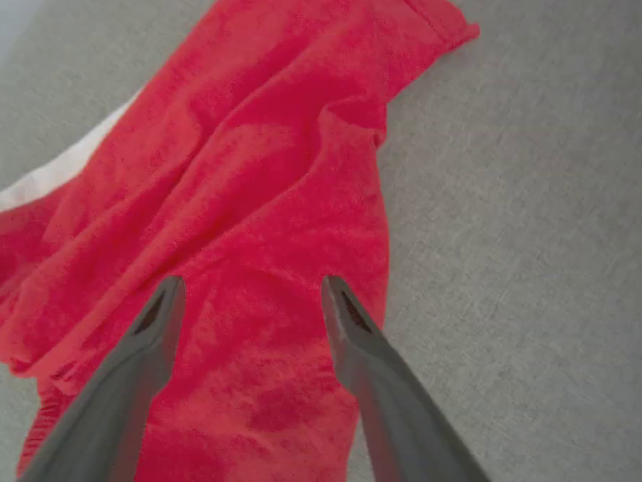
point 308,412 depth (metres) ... 0.153
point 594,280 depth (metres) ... 0.190
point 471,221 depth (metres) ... 0.184
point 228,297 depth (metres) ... 0.150
